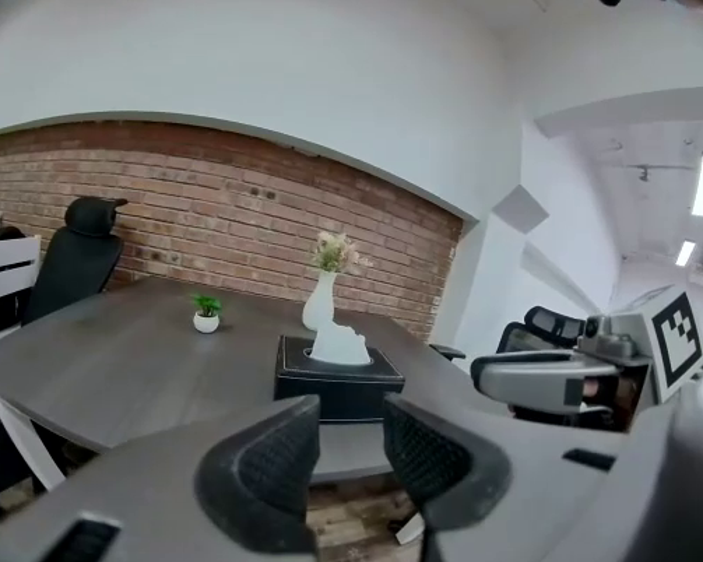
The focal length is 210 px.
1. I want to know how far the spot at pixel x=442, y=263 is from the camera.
120.7 cm
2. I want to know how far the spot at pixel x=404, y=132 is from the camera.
85.3 cm
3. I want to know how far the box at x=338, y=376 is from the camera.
28.9 cm
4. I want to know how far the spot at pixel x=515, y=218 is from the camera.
104.5 cm
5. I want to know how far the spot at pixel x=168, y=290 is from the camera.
63.3 cm
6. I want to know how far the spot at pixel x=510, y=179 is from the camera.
89.8 cm
